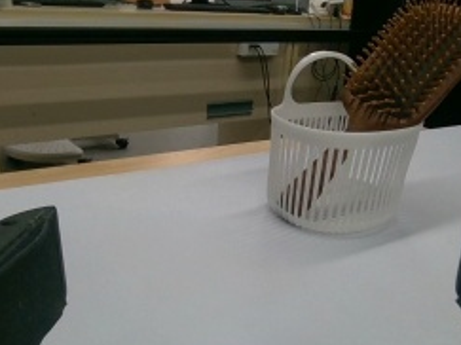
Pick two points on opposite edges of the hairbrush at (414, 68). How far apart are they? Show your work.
Real size ≈ 8.1 cm
Edges: (376, 35), (446, 96)
Apparent size = √((446 − 376)² + (96 − 35)²) = 93 px
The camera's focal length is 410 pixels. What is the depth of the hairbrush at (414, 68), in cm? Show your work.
Depth = focal length × real size / apparent size = 410 × 8.1 / 93 = 35.7 cm
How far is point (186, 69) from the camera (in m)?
1.50
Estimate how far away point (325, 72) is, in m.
1.74
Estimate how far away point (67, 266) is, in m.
0.30
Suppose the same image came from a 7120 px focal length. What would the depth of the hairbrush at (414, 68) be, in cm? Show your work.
Depth = focal length × real size / apparent size = 7120 × 8.1 / 93 = 620.1 cm
